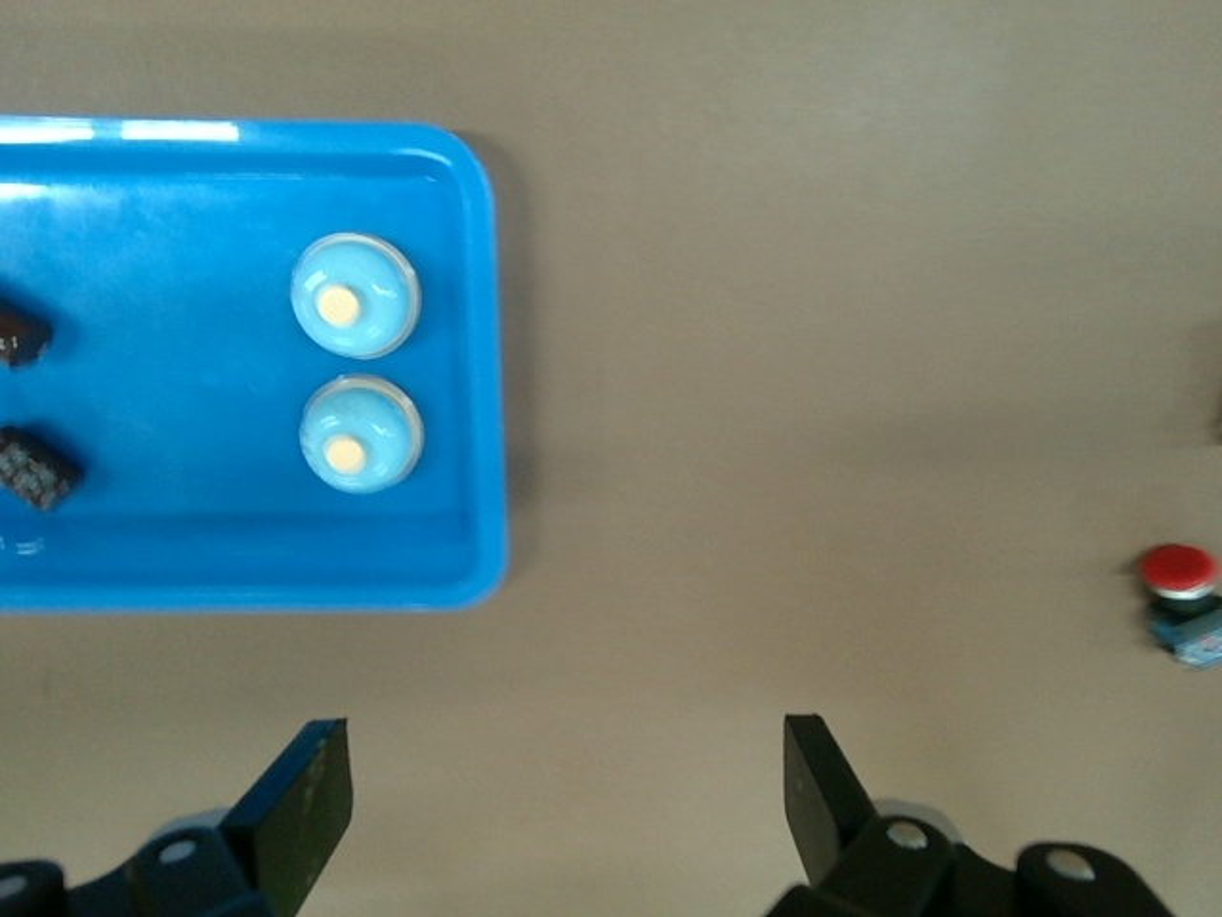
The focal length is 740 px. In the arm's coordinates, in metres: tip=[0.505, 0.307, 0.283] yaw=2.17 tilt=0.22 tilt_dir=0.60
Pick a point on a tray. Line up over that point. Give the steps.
Tray: pixel (155, 237)
Where the gripper would land: (591, 403)
Error right in the picture ~ -0.232 m
Error up in the picture ~ 0.095 m
Picture right, in the arm's axes = (cos(yaw), sin(yaw)) = (cos(2.17), sin(2.17)) = (-0.564, 0.826)
Picture up, in the arm's axes = (-sin(yaw), cos(yaw)) = (-0.826, -0.564)
Move = error right * picture right + error up * picture up = -0.232 * (-0.564, 0.826) + 0.095 * (-0.826, -0.564) = (0.052, -0.245) m
New position = tip + move = (0.505, 0.307) + (0.052, -0.245) = (0.557, 0.062) m
Length of the move = sqrt(0.052**2 + (-0.245)**2) = 0.250 m
Already lined up (within 0.02 m)? 0.250 >= 0.02, so no
